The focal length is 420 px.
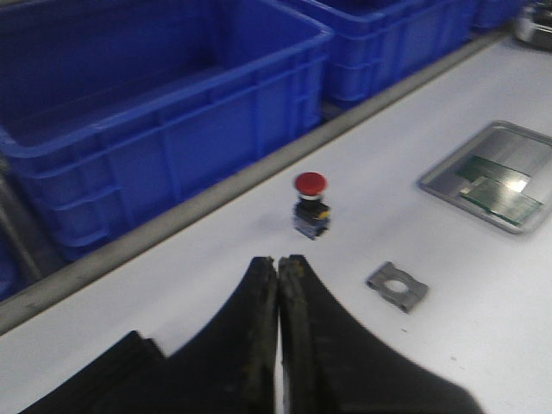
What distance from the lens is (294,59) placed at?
54.2 centimetres

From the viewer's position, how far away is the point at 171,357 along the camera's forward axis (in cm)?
6.9

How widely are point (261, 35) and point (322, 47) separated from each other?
159 millimetres

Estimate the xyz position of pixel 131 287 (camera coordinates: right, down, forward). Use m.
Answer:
(-0.163, 0.112, 0.477)

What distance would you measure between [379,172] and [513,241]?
196mm

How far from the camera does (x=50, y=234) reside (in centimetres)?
47.8

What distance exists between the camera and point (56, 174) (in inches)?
15.39

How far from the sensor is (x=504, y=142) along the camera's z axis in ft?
2.17

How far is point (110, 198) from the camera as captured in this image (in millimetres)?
461

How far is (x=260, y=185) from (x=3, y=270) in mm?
323

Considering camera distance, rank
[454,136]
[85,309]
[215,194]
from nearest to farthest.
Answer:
[85,309]
[215,194]
[454,136]

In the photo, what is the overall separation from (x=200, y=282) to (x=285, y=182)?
0.668ft

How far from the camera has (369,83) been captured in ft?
2.34

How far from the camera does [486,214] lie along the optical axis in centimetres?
53.7

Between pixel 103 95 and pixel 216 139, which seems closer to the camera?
pixel 216 139

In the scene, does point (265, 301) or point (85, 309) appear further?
point (85, 309)

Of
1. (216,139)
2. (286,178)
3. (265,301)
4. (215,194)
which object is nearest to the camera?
(265,301)

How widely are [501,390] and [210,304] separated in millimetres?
282

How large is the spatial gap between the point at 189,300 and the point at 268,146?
0.25m

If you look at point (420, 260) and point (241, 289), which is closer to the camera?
point (241, 289)

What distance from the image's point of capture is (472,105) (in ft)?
2.50

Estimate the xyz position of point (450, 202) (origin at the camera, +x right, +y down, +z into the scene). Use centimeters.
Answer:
(22.8, 1.9, 55.8)

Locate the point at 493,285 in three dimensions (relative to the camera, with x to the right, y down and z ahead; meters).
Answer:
(0.230, 0.104, 0.453)
